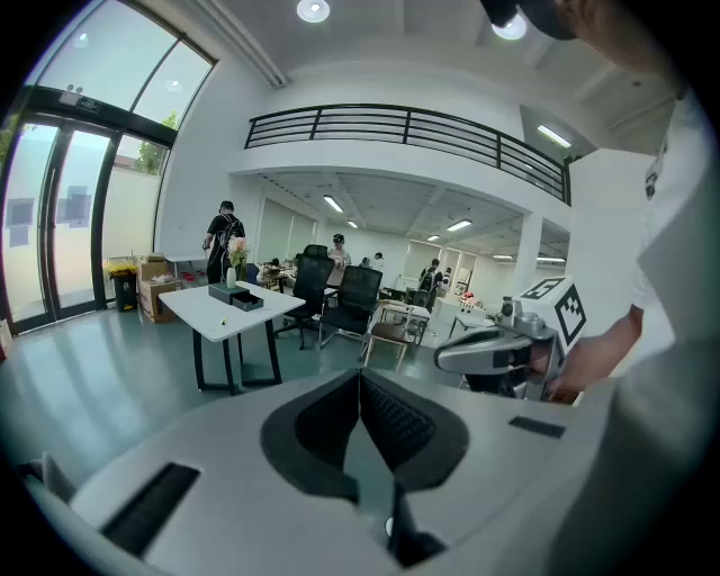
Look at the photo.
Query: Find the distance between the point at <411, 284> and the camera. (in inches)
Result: About 194.7 inches.
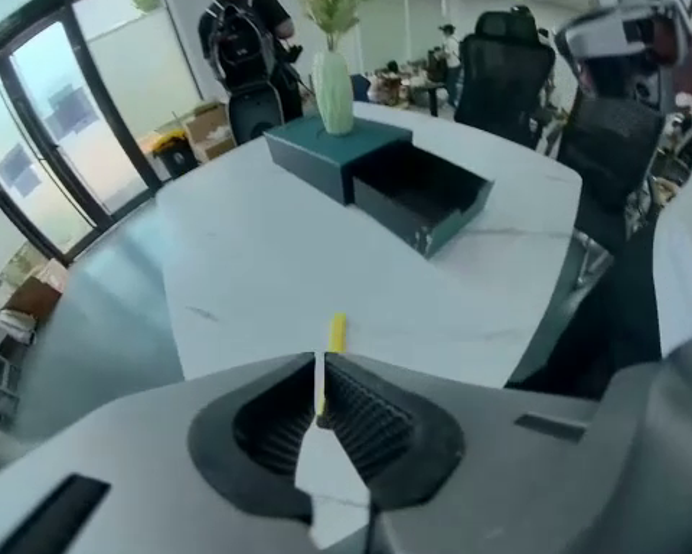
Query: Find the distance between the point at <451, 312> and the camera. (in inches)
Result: About 7.9 inches.
